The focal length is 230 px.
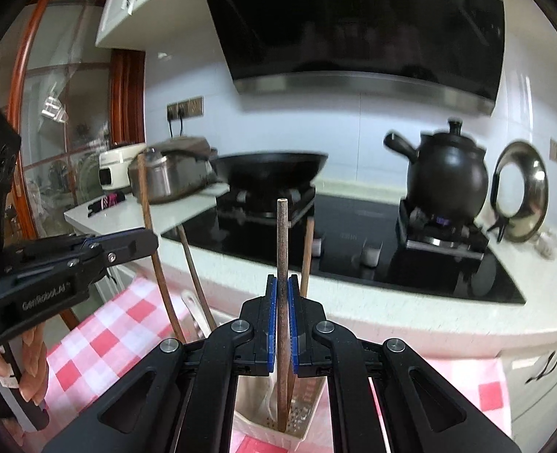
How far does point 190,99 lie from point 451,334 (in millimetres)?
1213

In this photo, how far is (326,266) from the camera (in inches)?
14.57

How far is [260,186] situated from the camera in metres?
0.517

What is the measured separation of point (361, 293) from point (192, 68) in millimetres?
1136

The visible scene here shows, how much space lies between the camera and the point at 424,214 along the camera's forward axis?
41.0cm

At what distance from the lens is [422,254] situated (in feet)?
1.276

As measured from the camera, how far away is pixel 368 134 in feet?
2.275

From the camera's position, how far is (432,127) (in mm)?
587

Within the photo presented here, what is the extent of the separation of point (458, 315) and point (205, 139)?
93.6 centimetres

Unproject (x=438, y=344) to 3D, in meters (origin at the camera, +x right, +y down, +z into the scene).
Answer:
(0.227, 0.167, 0.227)

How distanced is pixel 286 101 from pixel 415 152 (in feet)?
1.775

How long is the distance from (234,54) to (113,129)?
0.900m

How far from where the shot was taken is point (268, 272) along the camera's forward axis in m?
0.364

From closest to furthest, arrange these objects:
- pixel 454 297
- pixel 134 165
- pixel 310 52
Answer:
1. pixel 454 297
2. pixel 310 52
3. pixel 134 165

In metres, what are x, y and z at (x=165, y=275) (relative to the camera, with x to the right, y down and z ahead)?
(-0.226, 0.097, 0.404)

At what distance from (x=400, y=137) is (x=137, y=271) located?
0.716 m

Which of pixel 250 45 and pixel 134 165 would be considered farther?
pixel 134 165

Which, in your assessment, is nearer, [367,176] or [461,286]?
[461,286]

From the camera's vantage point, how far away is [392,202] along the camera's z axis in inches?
26.80

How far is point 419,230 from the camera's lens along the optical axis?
1.319ft

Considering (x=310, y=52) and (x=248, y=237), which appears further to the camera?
(x=310, y=52)

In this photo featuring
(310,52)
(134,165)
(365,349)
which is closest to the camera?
(365,349)

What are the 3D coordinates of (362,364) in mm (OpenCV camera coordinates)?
(27, 45, 59)
